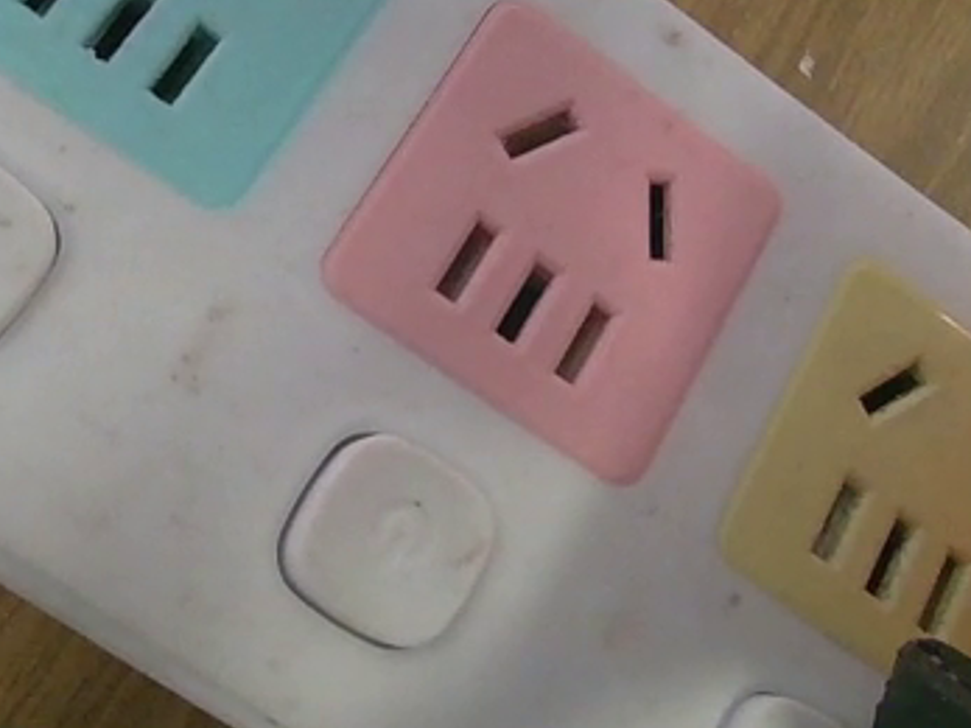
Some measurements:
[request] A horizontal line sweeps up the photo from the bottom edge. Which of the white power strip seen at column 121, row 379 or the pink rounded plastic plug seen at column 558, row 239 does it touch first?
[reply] the white power strip
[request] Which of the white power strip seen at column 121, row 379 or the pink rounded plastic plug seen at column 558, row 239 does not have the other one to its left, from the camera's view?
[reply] the white power strip
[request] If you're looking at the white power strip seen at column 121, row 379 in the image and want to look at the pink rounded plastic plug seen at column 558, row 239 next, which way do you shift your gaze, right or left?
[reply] right
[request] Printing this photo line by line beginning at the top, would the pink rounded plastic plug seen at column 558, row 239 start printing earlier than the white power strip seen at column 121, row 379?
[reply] yes
